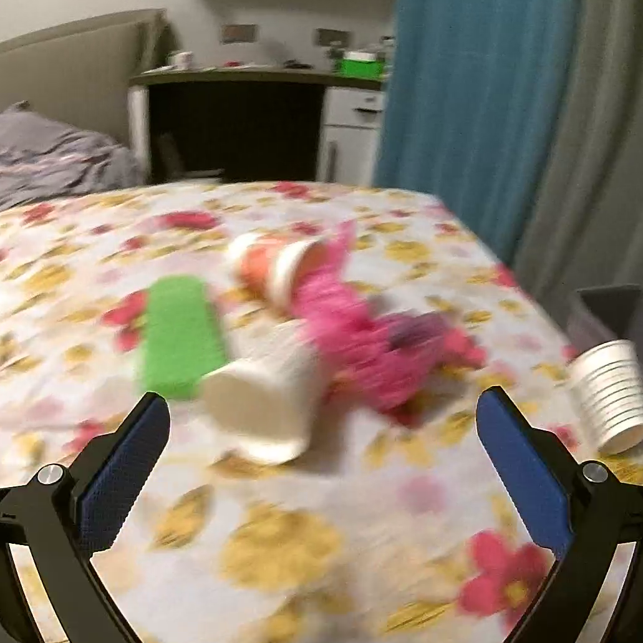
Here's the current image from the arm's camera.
Prompt: In the real world, how wide is the white cup (mm)?
Response: 73mm

Prompt: From the camera, how far is the pink bag (mm)?
Response: 228mm

Prompt: Compare the depth of the desk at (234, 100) and the white cup. Which is farther?
Response: the desk

Prompt: Tell me the distance between the pink bag at (365, 343) and the white cup at (265, 405). In mm, please.
Response: 72mm

